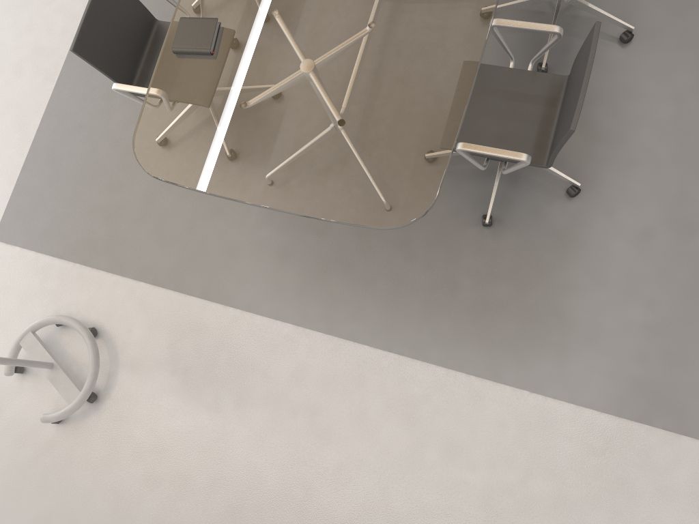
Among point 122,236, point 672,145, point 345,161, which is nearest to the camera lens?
point 345,161

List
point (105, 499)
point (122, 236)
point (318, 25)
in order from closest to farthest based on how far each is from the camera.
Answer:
point (318, 25) < point (105, 499) < point (122, 236)

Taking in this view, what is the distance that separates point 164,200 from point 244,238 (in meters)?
0.53

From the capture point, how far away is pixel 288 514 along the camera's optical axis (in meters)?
2.76

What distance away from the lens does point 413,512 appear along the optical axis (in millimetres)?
2643

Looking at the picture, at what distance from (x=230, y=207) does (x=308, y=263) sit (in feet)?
1.78

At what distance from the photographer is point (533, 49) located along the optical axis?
3011 mm

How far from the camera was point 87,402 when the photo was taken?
3.12 metres

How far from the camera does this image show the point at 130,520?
292 cm

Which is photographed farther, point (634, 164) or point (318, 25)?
point (634, 164)

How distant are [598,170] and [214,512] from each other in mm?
2396

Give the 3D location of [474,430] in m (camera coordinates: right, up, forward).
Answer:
(0.55, -0.74, 2.67)

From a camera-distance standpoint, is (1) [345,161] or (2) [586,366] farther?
(2) [586,366]

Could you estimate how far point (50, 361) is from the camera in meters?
3.10

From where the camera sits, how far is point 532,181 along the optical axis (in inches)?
113

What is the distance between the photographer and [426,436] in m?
2.70

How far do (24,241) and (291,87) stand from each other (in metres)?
1.98

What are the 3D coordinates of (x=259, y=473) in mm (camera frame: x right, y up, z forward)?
(-420, -992, 2833)

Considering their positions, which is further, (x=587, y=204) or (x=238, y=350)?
(x=238, y=350)

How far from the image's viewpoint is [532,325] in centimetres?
271

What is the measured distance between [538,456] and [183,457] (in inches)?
65.0

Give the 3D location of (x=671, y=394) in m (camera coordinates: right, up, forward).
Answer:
(1.34, -0.55, 2.52)

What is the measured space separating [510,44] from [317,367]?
1.87 meters
